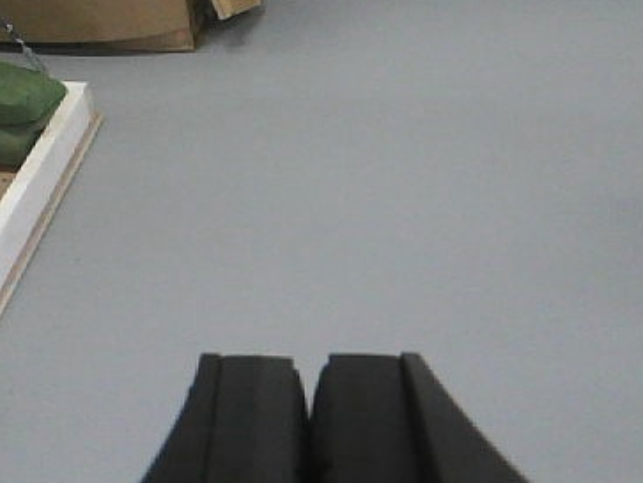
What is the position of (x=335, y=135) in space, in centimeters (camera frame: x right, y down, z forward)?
(2.9, -21.9, 179.3)

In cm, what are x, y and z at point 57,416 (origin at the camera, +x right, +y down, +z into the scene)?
(-37.3, 24.7, 125.4)

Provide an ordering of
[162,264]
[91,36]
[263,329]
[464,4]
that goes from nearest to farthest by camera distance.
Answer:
1. [263,329]
2. [162,264]
3. [91,36]
4. [464,4]

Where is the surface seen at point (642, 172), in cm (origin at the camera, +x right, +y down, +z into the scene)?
(61.2, -13.3, 168.0)

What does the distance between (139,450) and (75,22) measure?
1171 mm

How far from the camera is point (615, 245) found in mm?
1520

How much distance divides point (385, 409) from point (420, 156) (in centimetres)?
163.0

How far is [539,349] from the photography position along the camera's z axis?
1336 mm

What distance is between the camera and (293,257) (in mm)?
1504

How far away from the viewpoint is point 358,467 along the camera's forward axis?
115 millimetres

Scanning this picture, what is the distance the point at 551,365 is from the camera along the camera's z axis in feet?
4.313

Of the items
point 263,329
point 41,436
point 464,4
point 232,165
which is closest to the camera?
point 41,436

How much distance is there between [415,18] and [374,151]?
0.608 m

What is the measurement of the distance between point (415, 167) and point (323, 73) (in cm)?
42.0

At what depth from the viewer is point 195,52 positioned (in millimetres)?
2086

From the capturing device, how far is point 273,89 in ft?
6.387

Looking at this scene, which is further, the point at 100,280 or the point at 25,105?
the point at 25,105

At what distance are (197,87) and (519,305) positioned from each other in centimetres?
92.3

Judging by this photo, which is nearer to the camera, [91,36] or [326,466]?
[326,466]

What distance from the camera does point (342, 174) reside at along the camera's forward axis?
5.546 feet

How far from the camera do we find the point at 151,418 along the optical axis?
1.248 metres

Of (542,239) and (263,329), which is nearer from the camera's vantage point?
(263,329)

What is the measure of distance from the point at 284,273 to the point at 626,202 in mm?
646
